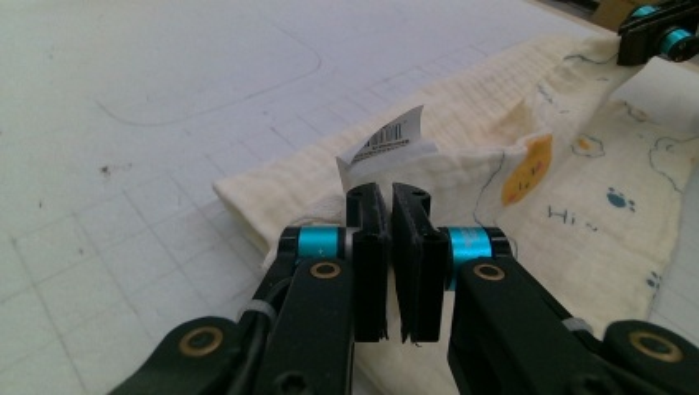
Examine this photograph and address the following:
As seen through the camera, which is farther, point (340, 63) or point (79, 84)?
point (340, 63)

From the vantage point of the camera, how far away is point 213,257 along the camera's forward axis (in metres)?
0.14

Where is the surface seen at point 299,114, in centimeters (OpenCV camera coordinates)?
(-3.0, -4.9, 21.2)

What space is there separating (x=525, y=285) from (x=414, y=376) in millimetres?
72

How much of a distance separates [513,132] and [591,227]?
6.9 centimetres

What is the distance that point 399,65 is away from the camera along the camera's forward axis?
27.5 centimetres

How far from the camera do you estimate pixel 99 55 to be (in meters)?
0.22

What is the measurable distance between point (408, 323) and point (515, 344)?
0.03 metres

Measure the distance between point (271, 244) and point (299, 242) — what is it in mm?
54

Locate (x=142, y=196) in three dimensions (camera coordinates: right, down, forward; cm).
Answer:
(-9.0, 0.0, 15.5)

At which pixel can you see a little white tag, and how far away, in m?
(384, 142), 0.135 m

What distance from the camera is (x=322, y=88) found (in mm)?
235

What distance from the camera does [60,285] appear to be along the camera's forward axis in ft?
0.41

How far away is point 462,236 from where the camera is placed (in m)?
0.08

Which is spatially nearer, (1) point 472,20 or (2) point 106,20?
(2) point 106,20

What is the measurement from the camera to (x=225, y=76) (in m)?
0.23

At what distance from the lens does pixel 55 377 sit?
0.349ft

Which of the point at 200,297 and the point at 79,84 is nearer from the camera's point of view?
the point at 200,297
